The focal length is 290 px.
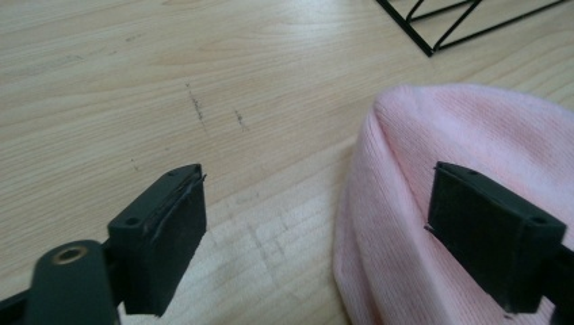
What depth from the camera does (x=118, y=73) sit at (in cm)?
18.8

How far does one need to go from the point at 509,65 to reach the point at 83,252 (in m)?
0.27

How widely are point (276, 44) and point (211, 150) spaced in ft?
0.31

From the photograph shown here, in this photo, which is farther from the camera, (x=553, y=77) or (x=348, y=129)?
(x=553, y=77)

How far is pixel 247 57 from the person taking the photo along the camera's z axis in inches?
7.89

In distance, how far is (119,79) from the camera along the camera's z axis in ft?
0.61

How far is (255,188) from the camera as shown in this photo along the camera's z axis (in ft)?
0.52

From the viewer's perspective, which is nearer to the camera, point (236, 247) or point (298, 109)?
point (236, 247)

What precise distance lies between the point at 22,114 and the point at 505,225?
0.772ft

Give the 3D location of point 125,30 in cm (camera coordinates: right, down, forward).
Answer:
(-11.4, -9.3, 20.5)

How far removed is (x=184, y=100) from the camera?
0.598 feet

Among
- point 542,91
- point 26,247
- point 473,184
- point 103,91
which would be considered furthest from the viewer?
point 542,91

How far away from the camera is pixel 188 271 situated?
0.14 meters

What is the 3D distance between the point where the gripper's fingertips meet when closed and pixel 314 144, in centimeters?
6.3

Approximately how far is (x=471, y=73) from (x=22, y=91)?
29.4cm

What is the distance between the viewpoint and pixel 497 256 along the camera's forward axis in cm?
7.1

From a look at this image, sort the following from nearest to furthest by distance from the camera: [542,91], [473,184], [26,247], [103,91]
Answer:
[473,184], [26,247], [103,91], [542,91]

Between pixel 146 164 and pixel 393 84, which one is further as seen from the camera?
pixel 393 84

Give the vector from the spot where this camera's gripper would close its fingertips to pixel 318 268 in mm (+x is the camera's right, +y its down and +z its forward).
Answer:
(6, 45, 30)

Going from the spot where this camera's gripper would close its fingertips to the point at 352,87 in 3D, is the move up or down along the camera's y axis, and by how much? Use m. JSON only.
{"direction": "up", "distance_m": 0.057}

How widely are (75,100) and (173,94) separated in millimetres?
59

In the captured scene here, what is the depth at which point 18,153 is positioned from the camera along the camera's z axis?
0.16m

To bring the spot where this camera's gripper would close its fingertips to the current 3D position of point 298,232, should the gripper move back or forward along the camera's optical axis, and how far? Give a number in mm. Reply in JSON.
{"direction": "forward", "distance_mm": 37}

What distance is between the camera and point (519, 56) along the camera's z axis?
0.22m

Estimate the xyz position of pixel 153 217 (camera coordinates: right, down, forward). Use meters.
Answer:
(-0.031, 0.013, 0.068)

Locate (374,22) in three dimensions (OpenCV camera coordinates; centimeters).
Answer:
(6.6, -10.7, 22.2)

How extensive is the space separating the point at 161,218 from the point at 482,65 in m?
0.23
